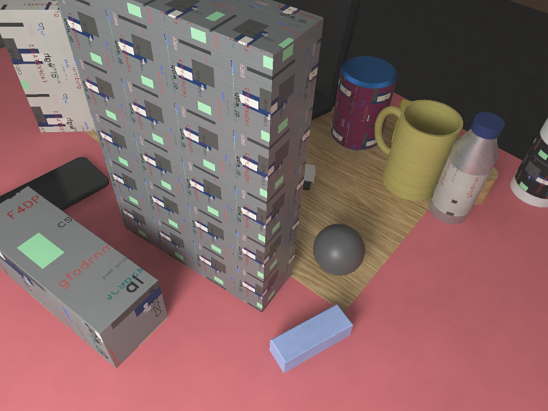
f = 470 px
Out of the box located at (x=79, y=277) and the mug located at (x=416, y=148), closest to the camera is the box.
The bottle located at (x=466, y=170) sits 517mm from the camera.
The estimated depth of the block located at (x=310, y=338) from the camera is 445mm.
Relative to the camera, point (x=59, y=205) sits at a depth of 565mm.
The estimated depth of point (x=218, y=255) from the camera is 463mm.
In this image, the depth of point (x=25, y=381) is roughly 430mm.
